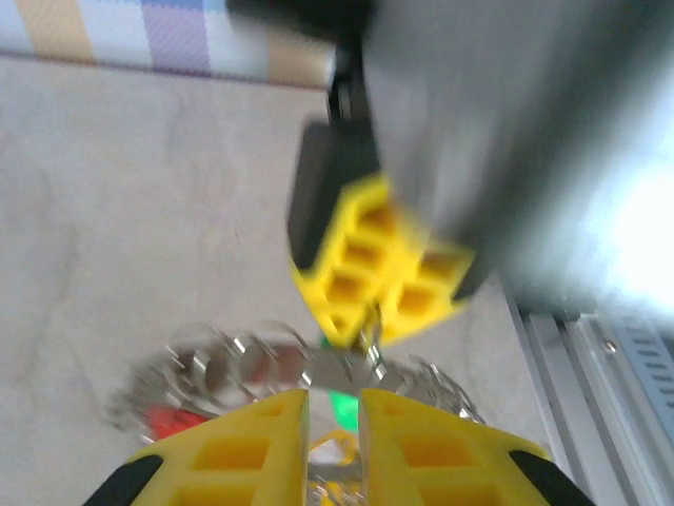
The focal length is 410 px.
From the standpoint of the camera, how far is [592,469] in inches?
10.70

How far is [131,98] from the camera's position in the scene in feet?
1.755

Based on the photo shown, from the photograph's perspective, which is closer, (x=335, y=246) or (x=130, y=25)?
(x=335, y=246)

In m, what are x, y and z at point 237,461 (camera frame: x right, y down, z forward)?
(-0.017, 0.036, 0.073)

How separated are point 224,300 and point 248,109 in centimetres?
31.2

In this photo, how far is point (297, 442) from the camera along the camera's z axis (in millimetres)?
70

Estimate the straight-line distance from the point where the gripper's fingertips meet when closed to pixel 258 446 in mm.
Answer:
26

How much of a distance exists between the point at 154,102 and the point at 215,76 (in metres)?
0.141

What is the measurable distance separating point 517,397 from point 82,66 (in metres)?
0.677

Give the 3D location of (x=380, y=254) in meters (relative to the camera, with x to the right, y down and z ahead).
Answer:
(0.012, 0.000, 0.102)

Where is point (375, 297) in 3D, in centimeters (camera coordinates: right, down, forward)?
(1.2, 1.1, 10.9)

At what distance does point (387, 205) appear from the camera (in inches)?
3.84

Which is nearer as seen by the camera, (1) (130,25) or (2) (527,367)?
(2) (527,367)

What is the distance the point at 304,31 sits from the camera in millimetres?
72

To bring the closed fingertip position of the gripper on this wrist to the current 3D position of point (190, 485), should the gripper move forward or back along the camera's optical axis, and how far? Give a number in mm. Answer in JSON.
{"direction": "back", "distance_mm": 35}

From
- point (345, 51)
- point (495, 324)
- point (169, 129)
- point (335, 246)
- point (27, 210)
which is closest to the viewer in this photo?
point (345, 51)

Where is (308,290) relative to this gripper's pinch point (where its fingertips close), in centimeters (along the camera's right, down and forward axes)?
(-0.7, -2.6, 1.4)

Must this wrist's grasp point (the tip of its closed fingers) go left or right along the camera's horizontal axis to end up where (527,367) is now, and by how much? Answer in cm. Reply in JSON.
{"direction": "right", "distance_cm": 15.2}

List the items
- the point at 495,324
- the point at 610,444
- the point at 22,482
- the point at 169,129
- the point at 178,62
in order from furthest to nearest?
1. the point at 178,62
2. the point at 169,129
3. the point at 495,324
4. the point at 610,444
5. the point at 22,482

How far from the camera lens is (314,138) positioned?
102mm

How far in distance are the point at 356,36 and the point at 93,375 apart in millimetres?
296

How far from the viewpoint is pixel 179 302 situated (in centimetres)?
33.0

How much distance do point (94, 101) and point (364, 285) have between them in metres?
0.555

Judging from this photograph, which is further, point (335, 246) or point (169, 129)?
point (169, 129)

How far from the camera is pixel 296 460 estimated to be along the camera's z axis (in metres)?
0.067

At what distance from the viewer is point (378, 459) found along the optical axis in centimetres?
6.3

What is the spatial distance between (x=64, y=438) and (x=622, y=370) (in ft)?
1.327
